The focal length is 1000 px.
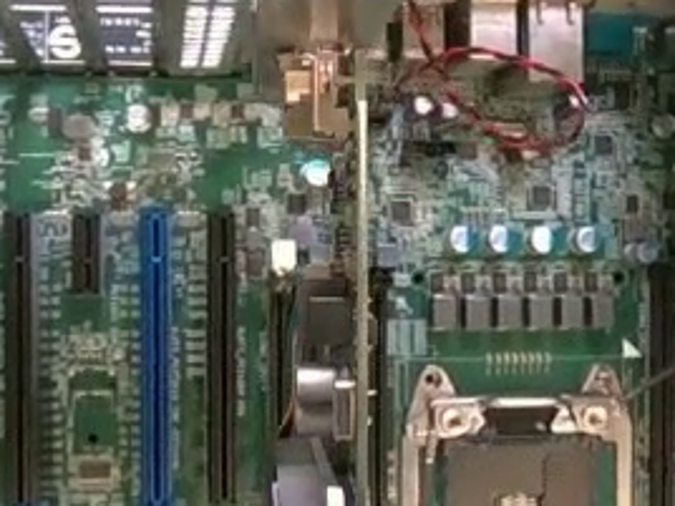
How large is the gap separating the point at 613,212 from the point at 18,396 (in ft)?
0.643

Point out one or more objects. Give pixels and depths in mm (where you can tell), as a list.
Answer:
- gpu [316, 386]
- empty processor socket [522, 502]: 320 mm

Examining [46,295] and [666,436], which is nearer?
[46,295]

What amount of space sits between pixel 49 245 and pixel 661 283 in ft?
0.638

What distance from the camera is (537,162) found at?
1.071 ft

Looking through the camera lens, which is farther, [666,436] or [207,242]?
[666,436]

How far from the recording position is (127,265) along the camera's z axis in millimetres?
301

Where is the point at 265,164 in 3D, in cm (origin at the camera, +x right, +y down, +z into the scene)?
(-2.3, -2.7, 31.1)

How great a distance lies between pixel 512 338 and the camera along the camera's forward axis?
32.2 centimetres

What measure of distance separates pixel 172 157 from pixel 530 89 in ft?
0.367

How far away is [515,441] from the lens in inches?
12.56

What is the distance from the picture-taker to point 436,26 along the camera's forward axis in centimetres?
30.6

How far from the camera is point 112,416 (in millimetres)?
299

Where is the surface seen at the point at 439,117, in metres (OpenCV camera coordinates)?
(0.031, -0.041, 0.311)

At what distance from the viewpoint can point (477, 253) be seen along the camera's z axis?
0.321 metres

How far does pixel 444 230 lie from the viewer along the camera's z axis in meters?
0.320

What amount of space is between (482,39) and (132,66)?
103mm
